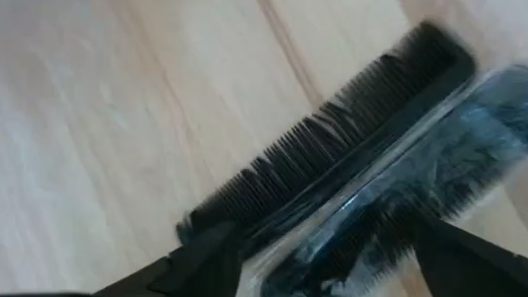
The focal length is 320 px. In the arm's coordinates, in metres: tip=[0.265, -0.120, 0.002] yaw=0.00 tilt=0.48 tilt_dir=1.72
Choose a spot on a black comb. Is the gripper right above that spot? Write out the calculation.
Black comb: pixel (333, 143)
Where the gripper would land: (327, 225)
Error right in the image ≈ 0.003 m
Error up in the image ≈ 0.030 m
Image right, in the arm's axes = (cos(yaw), sin(yaw)) = (cos(0.00), sin(0.00)) = (1.000, 0.000)
Image up, in the arm's axes = (-sin(yaw), cos(yaw)) = (0.000, 1.000)
Move = error right * image right + error up * image up = 0.003 * (1.000, 0.000) + 0.030 * (0.000, 1.000) = (0.003, 0.030) m
Target = tip + move = (0.265, -0.120) + (0.003, 0.030) = (0.268, -0.090) m
Distance to move = sqrt(0.003^2 + 0.030^2) = 0.030 m
Lined up (within 0.02 m)? 0.030 >= 0.02, so no
